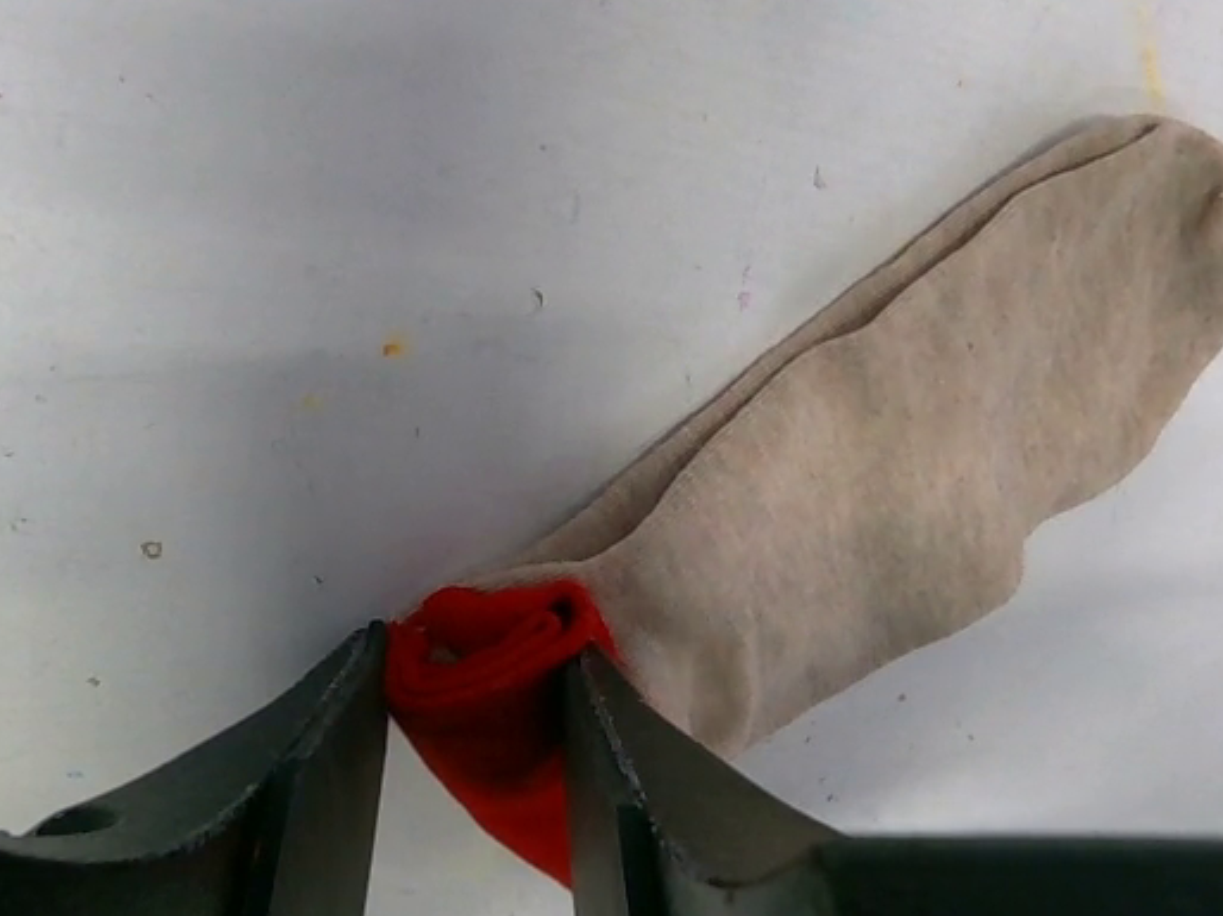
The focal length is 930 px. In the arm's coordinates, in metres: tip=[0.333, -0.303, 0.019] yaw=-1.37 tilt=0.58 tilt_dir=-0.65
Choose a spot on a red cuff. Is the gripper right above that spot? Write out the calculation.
Red cuff: pixel (479, 660)
Spot straight below the gripper: (473, 652)
Gap right in the picture ~ -0.002 m
Gap up in the picture ~ 0.005 m
Picture right, in the arm's axes = (cos(yaw), sin(yaw)) = (cos(-1.37), sin(-1.37)) = (0.199, -0.980)
Picture up, in the arm's axes = (-sin(yaw), cos(yaw)) = (0.980, 0.199)
Move = gap right * picture right + gap up * picture up = -0.002 * (0.199, -0.980) + 0.005 * (0.980, 0.199) = (0.005, 0.003) m
New position = tip + move = (0.333, -0.303) + (0.005, 0.003) = (0.338, -0.300) m
Length of the move = sqrt(0.005**2 + 0.003**2) = 0.006 m
Lined up (within 0.02 m)? 0.006 < 0.02, so yes
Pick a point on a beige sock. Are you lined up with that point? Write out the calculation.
Beige sock: pixel (895, 465)
Spot straight below the gripper: (473, 652)
Gap right in the picture ~ 0.088 m
Gap up in the picture ~ 0.016 m
Picture right, in the arm's axes = (cos(yaw), sin(yaw)) = (cos(-1.37), sin(-1.37)) = (0.199, -0.980)
Picture up, in the arm's axes = (-sin(yaw), cos(yaw)) = (0.980, 0.199)
Move = gap right * picture right + gap up * picture up = 0.088 * (0.199, -0.980) + 0.016 * (0.980, 0.199) = (0.033, -0.083) m
New position = tip + move = (0.333, -0.303) + (0.033, -0.083) = (0.366, -0.386) m
Length of the move = sqrt(0.033**2 + (-0.083)**2) = 0.089 m
Lined up (within 0.02 m)? 0.089 >= 0.02, so no
